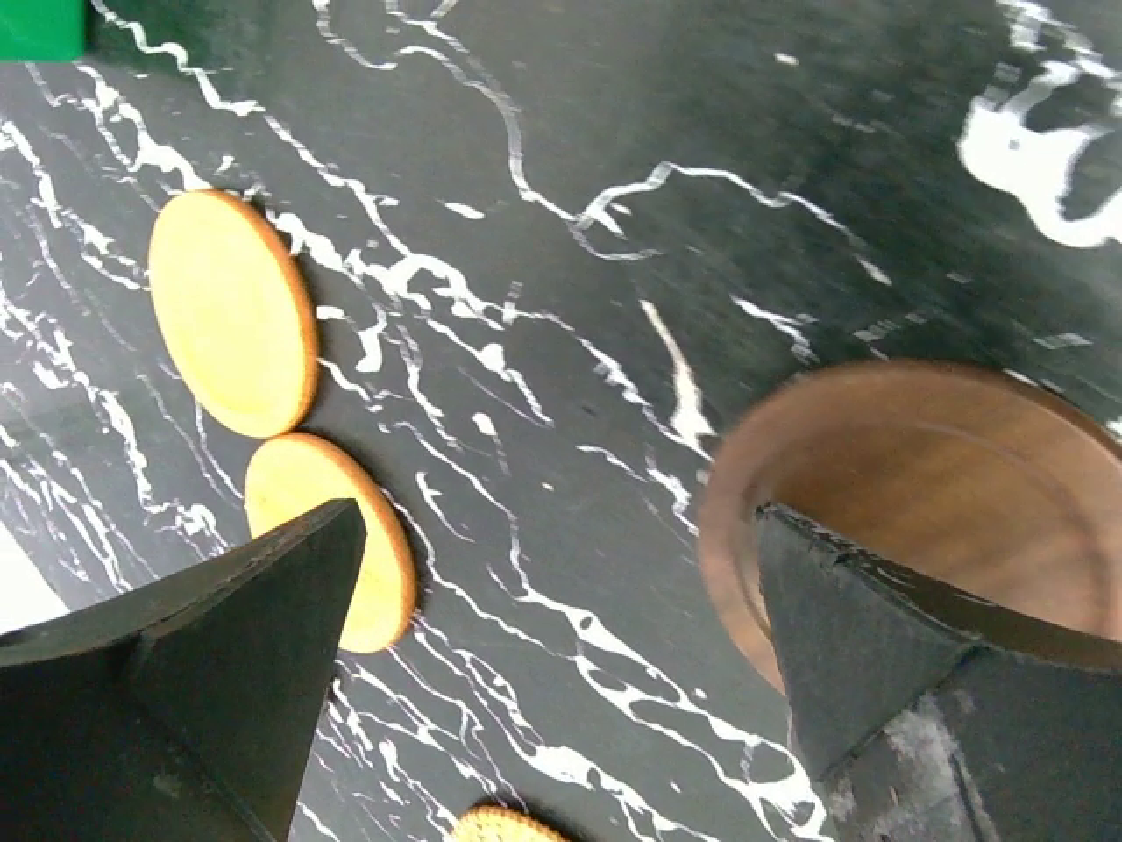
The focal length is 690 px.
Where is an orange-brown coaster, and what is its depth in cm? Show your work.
Position in the image: (235, 316)
Opposite edges: (186, 193), (282, 432)
Apparent size = √((282 − 186)² + (432 − 193)²) = 258 px
Actual size ≈ 8.8 cm
Depth = focal length × actual size ÷ apparent size = 690 × 8.8 ÷ 258 = 23.5 cm
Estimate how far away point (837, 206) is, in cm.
12.9
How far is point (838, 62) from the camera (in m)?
0.121
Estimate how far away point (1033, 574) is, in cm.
12.7
